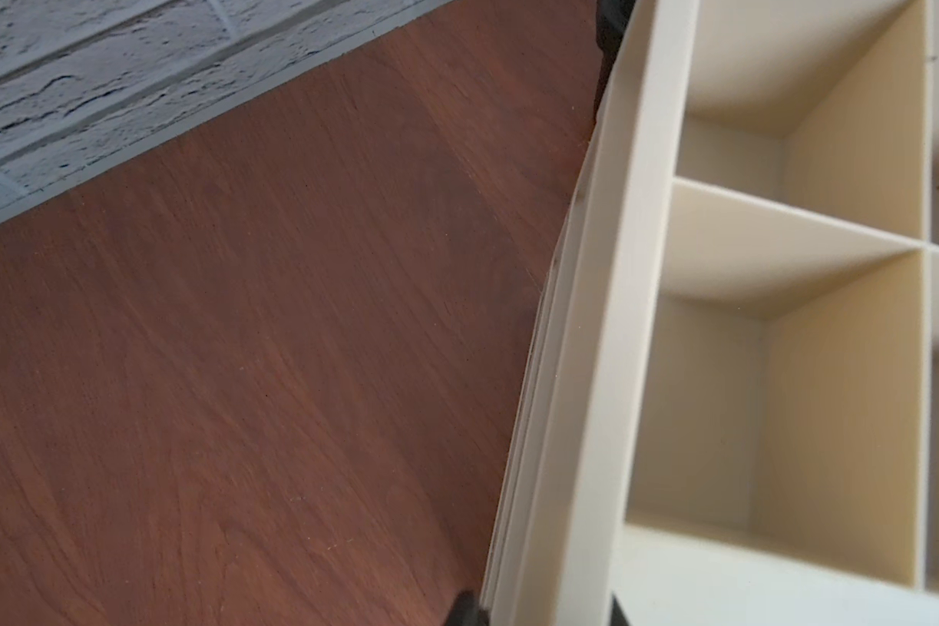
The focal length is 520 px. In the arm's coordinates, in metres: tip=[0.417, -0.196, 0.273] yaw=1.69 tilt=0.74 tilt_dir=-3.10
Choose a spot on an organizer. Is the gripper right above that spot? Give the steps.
Organizer: pixel (884, 439)
Where the gripper would land: (538, 605)
Gap right in the image ≈ 0.073 m
Gap up in the image ≈ 0.029 m
Image right, in the arm's axes = (cos(yaw), sin(yaw)) = (cos(1.69), sin(1.69)) = (-0.119, 0.993)
Image up, in the arm's axes = (-sin(yaw), cos(yaw)) = (-0.993, -0.119)
Move = gap right × image right + gap up × image up = 0.073 × (-0.119, 0.993) + 0.029 × (-0.993, -0.119) = (-0.037, 0.069) m
New position = tip + move = (0.417, -0.196) + (-0.037, 0.069) = (0.380, -0.127) m
Distance to move = √((-0.037)² + 0.069²) = 0.078 m
Lined up (within 0.02 m)? 0.078 ≥ 0.02, so no
